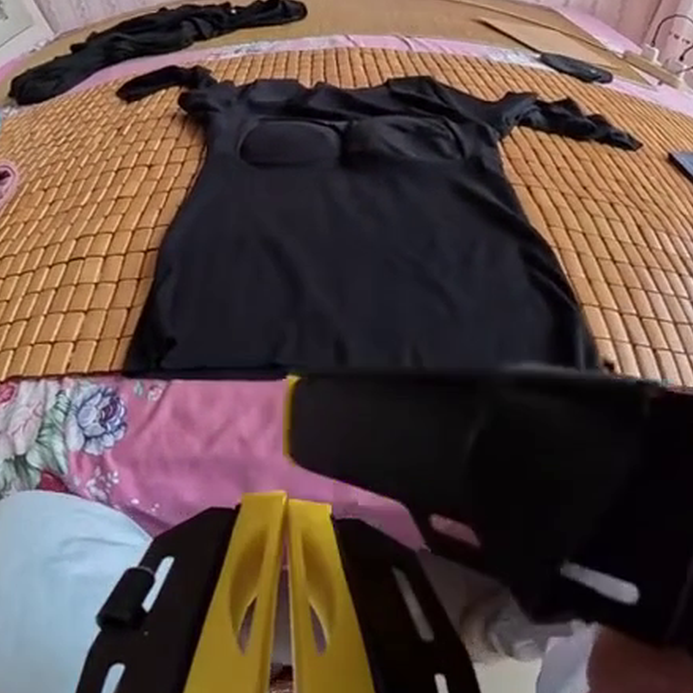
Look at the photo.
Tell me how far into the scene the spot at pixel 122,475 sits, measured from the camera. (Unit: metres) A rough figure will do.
0.31 m

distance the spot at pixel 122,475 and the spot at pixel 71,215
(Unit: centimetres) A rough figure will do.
38 cm

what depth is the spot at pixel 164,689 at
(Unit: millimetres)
52 mm

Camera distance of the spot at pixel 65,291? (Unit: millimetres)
414 mm

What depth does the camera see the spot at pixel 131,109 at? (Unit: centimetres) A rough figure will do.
71 cm

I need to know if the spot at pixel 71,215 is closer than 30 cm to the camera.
no

